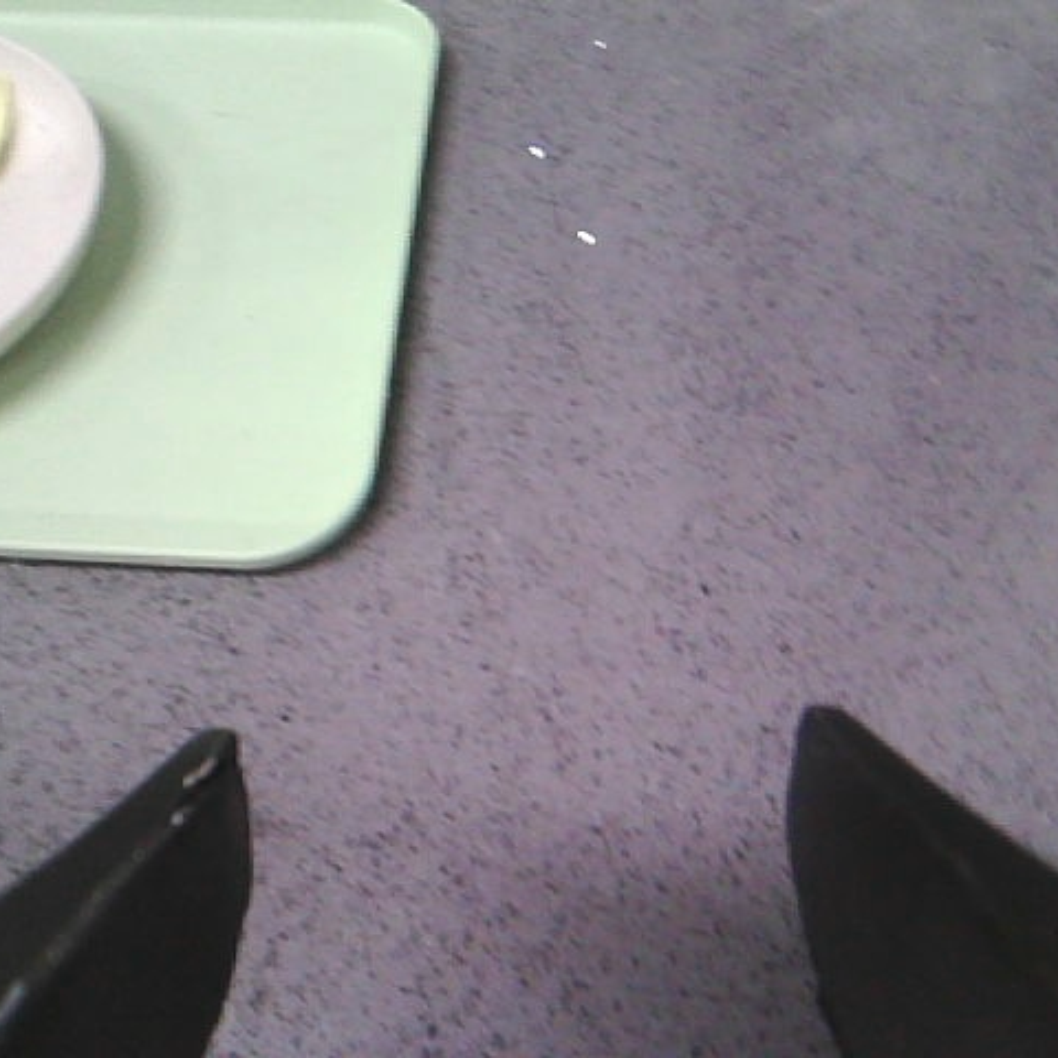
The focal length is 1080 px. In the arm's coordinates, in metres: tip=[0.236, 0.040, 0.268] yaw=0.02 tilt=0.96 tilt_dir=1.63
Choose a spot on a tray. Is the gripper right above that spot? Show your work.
Tray: at (188, 417)
Going straight down, the gripper lands at: (589, 1040)
Error right in the image ~ -0.116 m
Error up in the image ~ 0.178 m
Image right, in the arm's axes = (cos(yaw), sin(yaw)) = (cos(0.02), sin(0.02)) = (1.000, 0.020)
Image up, in the arm's axes = (-sin(yaw), cos(yaw)) = (-0.020, 1.000)
Move = error right * image right + error up * image up = -0.116 * (1.000, 0.020) + 0.178 * (-0.020, 1.000) = (-0.120, 0.176) m
Target = tip + move = (0.236, 0.040) + (-0.120, 0.176) = (0.116, 0.216) m
Distance to move = sqrt((-0.120)**2 + 0.176**2) = 0.213 m
Lined up (within 0.02 m)? 0.213 >= 0.02, so no
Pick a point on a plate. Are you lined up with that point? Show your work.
Plate: at (12, 243)
Going straight down, the gripper lands at: (589, 1040)
Error right in the image ~ -0.188 m
Error up in the image ~ 0.255 m
Image right, in the arm's axes = (cos(yaw), sin(yaw)) = (cos(0.02), sin(0.02)) = (1.000, 0.020)
Image up, in the arm's axes = (-sin(yaw), cos(yaw)) = (-0.020, 1.000)
Move = error right * image right + error up * image up = -0.188 * (1.000, 0.020) + 0.255 * (-0.020, 1.000) = (-0.193, 0.251) m
Target = tip + move = (0.236, 0.040) + (-0.193, 0.251) = (0.043, 0.291) m
Distance to move = sqrt((-0.193)**2 + 0.251**2) = 0.317 m
Lined up (within 0.02 m)? 0.317 >= 0.02, so no
